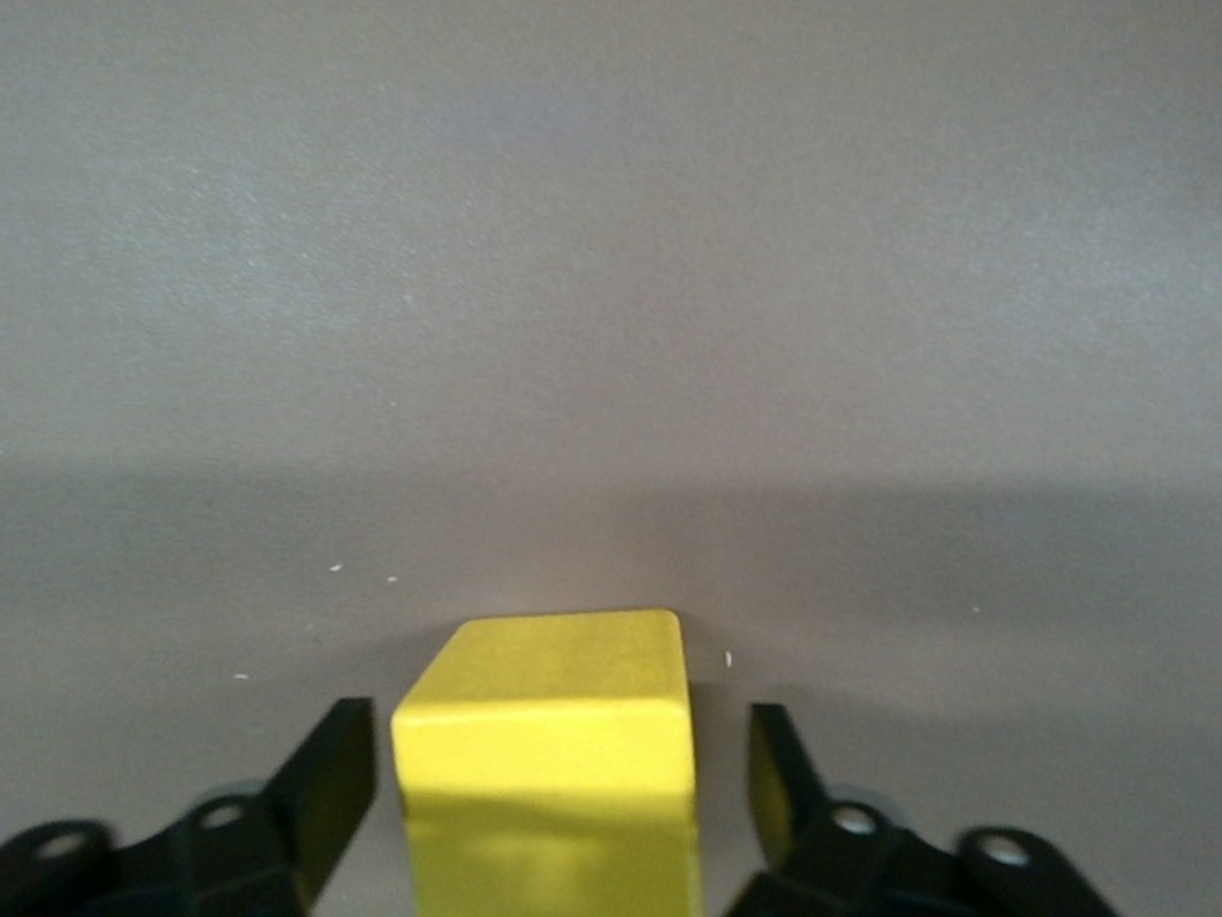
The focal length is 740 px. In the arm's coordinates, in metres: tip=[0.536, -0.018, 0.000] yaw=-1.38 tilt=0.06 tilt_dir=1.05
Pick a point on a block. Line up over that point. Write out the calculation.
Block: pixel (545, 767)
Spot straight below the gripper: (567, 730)
Gap right in the image ≈ 0.002 m
Gap up in the image ≈ 0.014 m, ignoring height (the point only appears below the landing spot because of the viewpoint)
Image right, in the arm's axes = (cos(yaw), sin(yaw)) = (cos(-1.38), sin(-1.38)) = (0.190, -0.982)
Image up, in the arm's axes = (-sin(yaw), cos(yaw)) = (0.982, 0.190)
Move = gap right * image right + gap up * image up = 0.002 * (0.190, -0.982) + 0.014 * (0.982, 0.190) = (0.014, 0.001) m
New position = tip + move = (0.536, -0.018) + (0.014, 0.001) = (0.550, -0.017) m
Distance to move = sqrt(0.014^2 + 0.001^2) = 0.014 m
Lined up before moving (within 0.02 m)? 0.014 < 0.02, so yes
